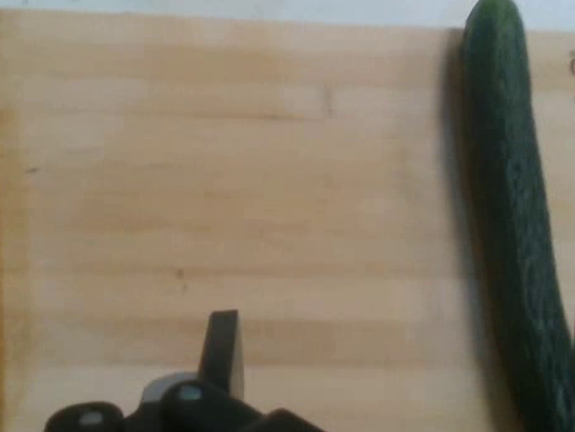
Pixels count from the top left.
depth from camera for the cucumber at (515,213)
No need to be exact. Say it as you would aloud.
three hundred eighty-six millimetres

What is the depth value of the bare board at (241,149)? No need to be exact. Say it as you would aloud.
four hundred seventeen millimetres

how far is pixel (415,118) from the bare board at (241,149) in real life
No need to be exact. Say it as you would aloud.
one hundred four millimetres

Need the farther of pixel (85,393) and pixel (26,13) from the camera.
pixel (26,13)

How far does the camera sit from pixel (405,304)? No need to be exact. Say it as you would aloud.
three hundred ninety-four millimetres

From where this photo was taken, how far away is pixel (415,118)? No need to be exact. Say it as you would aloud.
four hundred forty millimetres

